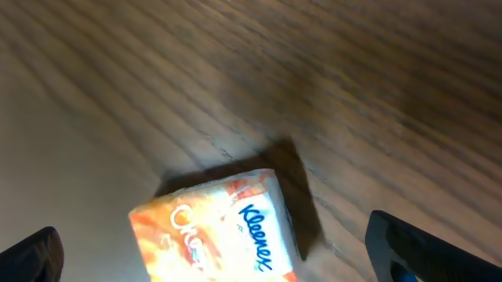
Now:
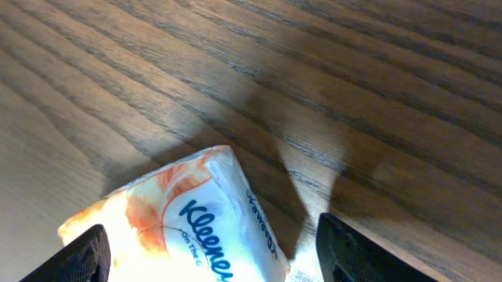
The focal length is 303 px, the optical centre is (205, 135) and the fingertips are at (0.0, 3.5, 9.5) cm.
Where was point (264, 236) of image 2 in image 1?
[292, 239]
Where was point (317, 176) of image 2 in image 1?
[335, 203]
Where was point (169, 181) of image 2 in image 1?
[236, 188]
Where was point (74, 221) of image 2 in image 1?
[145, 209]
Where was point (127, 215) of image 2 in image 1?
[196, 209]
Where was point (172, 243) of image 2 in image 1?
[229, 236]
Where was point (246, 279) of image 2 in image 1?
[280, 265]
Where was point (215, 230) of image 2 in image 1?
[263, 227]
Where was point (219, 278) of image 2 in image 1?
[261, 262]
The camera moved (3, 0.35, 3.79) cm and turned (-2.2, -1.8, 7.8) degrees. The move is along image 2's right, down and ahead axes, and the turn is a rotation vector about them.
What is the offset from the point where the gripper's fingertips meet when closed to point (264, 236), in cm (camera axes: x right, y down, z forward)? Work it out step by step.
In image 1: (292, 239)
Lens distortion: small
Without the rotation = (292, 239) rotated by (2.2, 1.8, -7.8) degrees = (314, 214)
Disparity in x = 314 - 264 = 50 px
Pixels from centre = 314 - 205 = 109 px
Depth = (focal length * move right - pixels from centre * move ahead) / disparity = (303 * 3 - 109 * 3.79) / 50 = (909 - 413.11) / 50 = 495.89 / 50 = 9.9 cm
Right of the camera = (x - centre x) * depth / focal length = (264 - 205) * 9.9 / 303 = 1.9 cm
Down from the camera = (y - centre y) * depth / focal length = (236 - 135) * 9.9 / 303 = 3.3 cm
Offset = (right, down, depth) - fingertips = (1.9, 3.3, 9.9) - (0.0, 3.5, 9.5) = (1.9, -0.2, 0.4) cm
Between the fingers? yes
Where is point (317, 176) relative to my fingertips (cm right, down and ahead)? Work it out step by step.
In image 1: (335, 203)
Lens distortion: small
Without the rotation = (335, 203) rotated by (2.2, 1.8, -7.8) degrees = (353, 173)
Disparity in x = 353 - 317 = 36 px
Pixels from centre = 353 - 205 = 148 px
Depth = (focal length * move right - pixels from centre * move ahead) / disparity = (303 * 3 - 148 * 3.79) / 36 = (909 - 560.92) / 36 = 348.08 / 36 = 9.7 cm
Right of the camera = (x - centre x) * depth / focal length = (317 - 205) * 9.7 / 303 = 3.6 cm
Down from the camera = (y - centre y) * depth / focal length = (176 - 135) * 9.7 / 303 = 1.3 cm
Offset = (right, down, depth) - fingertips = (3.6, 1.3, 9.7) - (0.0, 3.5, 9.5) = (3.6, -2.2, 0.2) cm
Between the fingers? no
